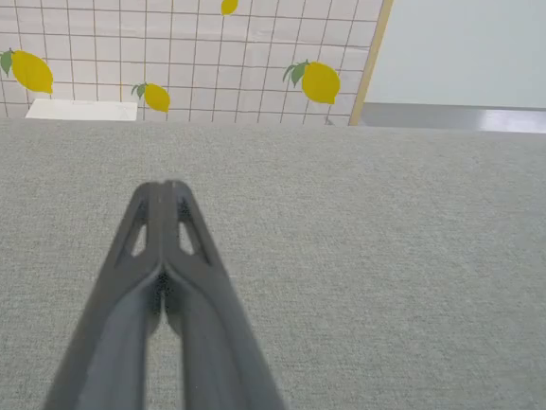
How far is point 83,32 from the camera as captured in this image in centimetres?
82.4

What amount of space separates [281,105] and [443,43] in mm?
450

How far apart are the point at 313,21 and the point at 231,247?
0.722 m

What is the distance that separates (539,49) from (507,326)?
3.816ft

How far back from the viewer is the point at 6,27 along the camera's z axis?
781 millimetres

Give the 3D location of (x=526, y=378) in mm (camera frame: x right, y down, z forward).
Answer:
(126, 88, 284)

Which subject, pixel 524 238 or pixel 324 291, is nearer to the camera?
pixel 324 291

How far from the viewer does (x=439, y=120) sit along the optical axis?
1.343 meters

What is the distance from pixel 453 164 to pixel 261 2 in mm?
564

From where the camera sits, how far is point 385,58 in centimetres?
119.5

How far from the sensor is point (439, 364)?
27.8 cm

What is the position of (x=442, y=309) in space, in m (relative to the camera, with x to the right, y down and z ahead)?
(0.094, 0.059, 0.310)

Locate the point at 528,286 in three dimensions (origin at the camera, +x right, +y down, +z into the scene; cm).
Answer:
(15.4, 4.9, 34.2)

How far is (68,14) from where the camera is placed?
797 mm

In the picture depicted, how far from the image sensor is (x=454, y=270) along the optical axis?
1.115 feet

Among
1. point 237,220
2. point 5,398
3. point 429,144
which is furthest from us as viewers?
point 429,144

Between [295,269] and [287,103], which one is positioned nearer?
[295,269]

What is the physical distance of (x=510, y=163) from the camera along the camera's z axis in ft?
1.576

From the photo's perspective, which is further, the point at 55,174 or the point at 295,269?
the point at 55,174

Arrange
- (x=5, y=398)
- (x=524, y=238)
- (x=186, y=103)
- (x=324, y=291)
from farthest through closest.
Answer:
(x=186, y=103) > (x=524, y=238) > (x=324, y=291) > (x=5, y=398)

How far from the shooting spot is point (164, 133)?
1.407 feet

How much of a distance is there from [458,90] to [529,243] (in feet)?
3.302

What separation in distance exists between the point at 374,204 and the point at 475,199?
8.4cm
